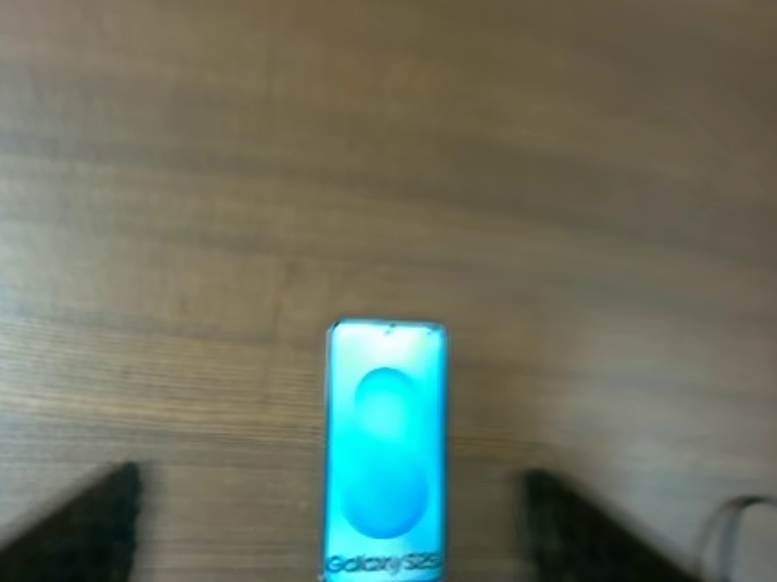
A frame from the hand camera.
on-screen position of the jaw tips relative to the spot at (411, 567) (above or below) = above
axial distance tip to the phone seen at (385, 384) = 20.6 cm
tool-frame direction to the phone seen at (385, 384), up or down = down
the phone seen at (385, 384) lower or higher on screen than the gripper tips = higher
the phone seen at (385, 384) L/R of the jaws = right
